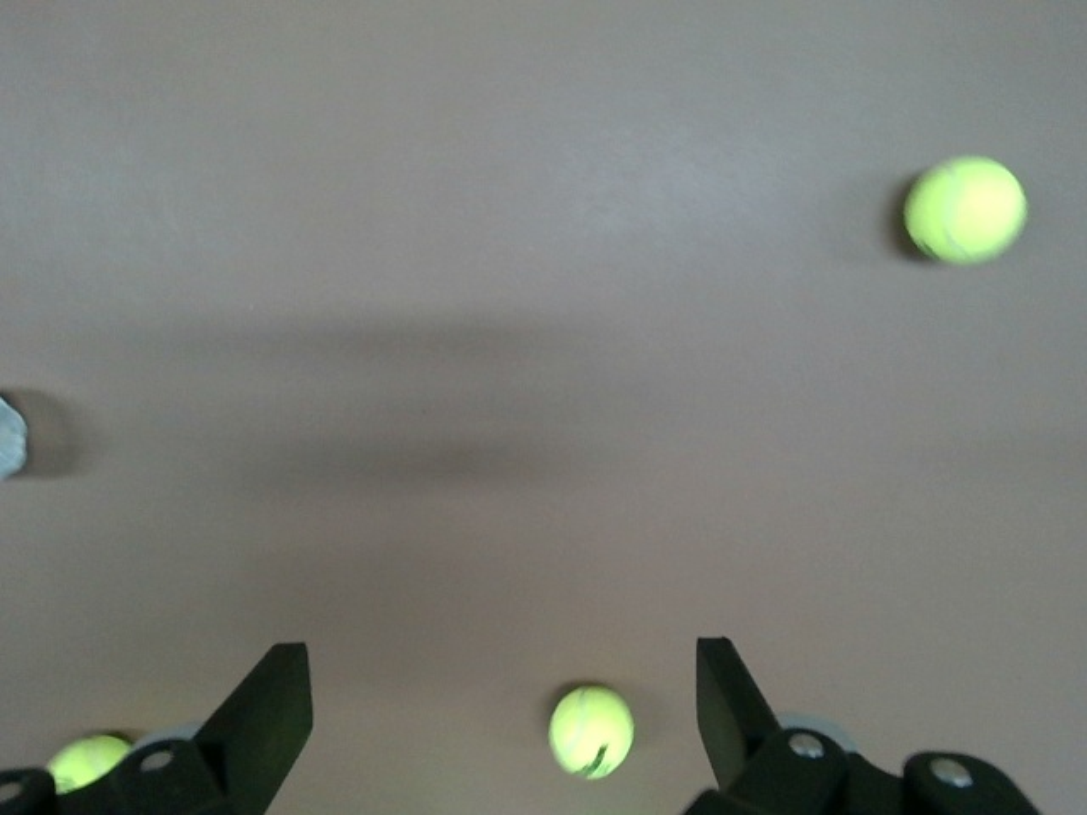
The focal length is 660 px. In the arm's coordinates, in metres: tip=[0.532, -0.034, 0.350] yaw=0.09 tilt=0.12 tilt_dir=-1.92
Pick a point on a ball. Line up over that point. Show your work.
Ball: pixel (593, 732)
Going straight down, the gripper lands at: (552, 383)
Offset right in the image ≈ 0.033 m
Offset up in the image ≈ -0.273 m
Image right, in the arm's axes = (cos(yaw), sin(yaw)) = (cos(0.09), sin(0.09)) = (0.996, 0.090)
Image up, in the arm's axes = (-sin(yaw), cos(yaw)) = (-0.090, 0.996)
Move = offset right × image right + offset up × image up = 0.033 × (0.996, 0.090) + (-0.273) × (-0.090, 0.996) = (0.057, -0.269) m
Target = tip + move = (0.532, -0.034) + (0.057, -0.269) = (0.589, -0.303) m
Distance to move = √(0.057² + (-0.269)²) = 0.275 m
Lined up before moving (within 0.02 m)? 0.275 ≥ 0.02, so no
